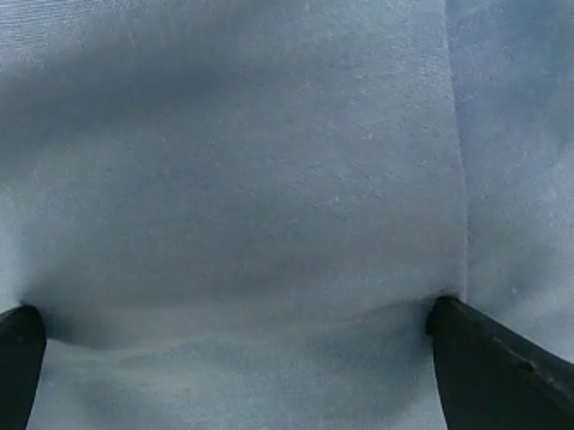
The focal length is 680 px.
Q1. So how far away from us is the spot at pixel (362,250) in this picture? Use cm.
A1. 13.8 centimeters.

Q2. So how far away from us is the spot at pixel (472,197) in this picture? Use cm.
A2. 13.6 centimeters.

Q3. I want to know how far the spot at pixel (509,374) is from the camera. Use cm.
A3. 10.4 centimeters.

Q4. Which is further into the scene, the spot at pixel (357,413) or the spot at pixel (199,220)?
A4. The spot at pixel (357,413).

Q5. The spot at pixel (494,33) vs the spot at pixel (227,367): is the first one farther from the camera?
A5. No.

